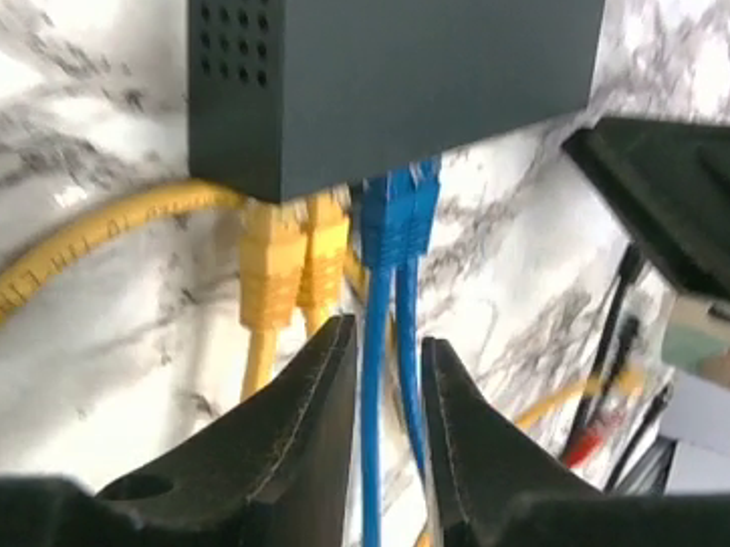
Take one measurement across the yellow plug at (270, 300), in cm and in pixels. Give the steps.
True size ≈ 1.2 cm
Opposite edges: (240, 300), (295, 300)
Size in pixels = 295 - 240 = 55 px
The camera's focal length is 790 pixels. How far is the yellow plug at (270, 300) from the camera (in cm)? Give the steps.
Depth = focal length · true size / size in pixels = 790 · 1.2 / 55 = 17.2 cm
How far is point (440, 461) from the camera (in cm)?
8.7
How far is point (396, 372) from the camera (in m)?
0.266
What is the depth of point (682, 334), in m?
0.630
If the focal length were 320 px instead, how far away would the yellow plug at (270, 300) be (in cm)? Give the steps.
Depth = focal length · true size / size in pixels = 320 · 1.2 / 55 = 7.0 cm
